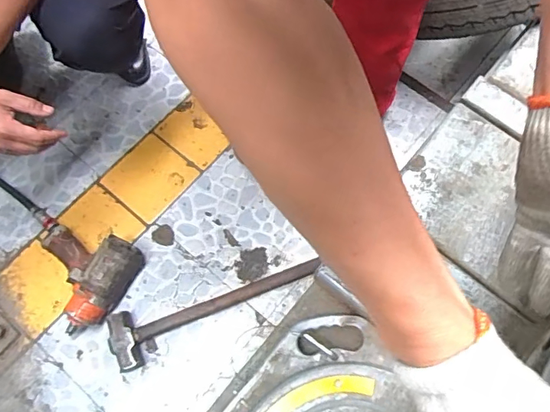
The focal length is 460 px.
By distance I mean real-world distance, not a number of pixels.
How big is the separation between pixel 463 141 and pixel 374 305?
595 mm

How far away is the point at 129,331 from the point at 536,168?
2.323 ft

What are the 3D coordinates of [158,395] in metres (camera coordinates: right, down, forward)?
(-0.204, 0.334, 0.815)

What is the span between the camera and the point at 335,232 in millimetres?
232

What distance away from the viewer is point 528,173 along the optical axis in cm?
32.6

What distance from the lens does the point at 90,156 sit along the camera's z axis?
3.187 ft

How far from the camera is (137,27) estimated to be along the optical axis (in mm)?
700

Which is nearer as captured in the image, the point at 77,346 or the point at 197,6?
the point at 197,6

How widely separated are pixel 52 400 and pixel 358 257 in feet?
2.57

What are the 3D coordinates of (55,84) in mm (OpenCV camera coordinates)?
(-471, -261, 1015)

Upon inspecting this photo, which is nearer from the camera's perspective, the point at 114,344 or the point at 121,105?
the point at 114,344

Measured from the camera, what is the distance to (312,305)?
70.6 cm

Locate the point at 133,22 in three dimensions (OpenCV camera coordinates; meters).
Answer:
(-0.209, -0.273, 0.696)

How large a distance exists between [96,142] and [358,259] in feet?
2.87

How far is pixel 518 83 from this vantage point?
2.529ft

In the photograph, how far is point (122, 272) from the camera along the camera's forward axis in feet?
2.74

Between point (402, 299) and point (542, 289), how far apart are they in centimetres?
23.2

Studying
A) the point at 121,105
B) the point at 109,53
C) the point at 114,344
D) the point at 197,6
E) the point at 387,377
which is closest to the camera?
the point at 197,6

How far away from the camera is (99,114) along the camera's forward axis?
39.50 inches

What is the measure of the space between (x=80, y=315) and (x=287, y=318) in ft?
1.20

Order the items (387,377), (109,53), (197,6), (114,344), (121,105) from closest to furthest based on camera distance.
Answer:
(197,6), (387,377), (109,53), (114,344), (121,105)

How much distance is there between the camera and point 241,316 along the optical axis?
859 millimetres

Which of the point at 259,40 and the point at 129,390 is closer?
the point at 259,40
